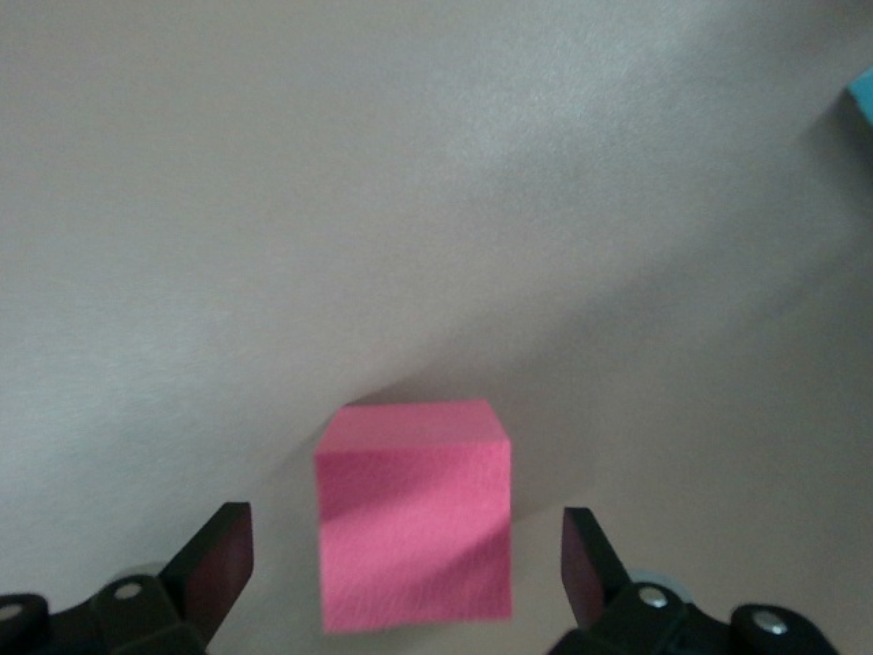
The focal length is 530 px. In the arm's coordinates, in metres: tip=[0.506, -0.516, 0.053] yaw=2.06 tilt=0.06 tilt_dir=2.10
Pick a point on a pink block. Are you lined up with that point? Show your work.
Pink block: at (413, 476)
Where the gripper would land: (407, 533)
Error right in the image ≈ 0.003 m
Error up in the image ≈ 0.018 m
Image right, in the arm's axes = (cos(yaw), sin(yaw)) = (cos(2.06), sin(2.06)) = (-0.470, 0.883)
Image up, in the arm's axes = (-sin(yaw), cos(yaw)) = (-0.883, -0.470)
Move = error right · image right + error up · image up = 0.003 · (-0.470, 0.883) + 0.018 · (-0.883, -0.470) = (-0.017, -0.006) m
New position = tip + move = (0.506, -0.516) + (-0.017, -0.006) = (0.489, -0.522) m
Length of the move = √((-0.017)² + (-0.006)²) = 0.018 m
Lined up (within 0.02 m)? 0.018 < 0.02, so yes
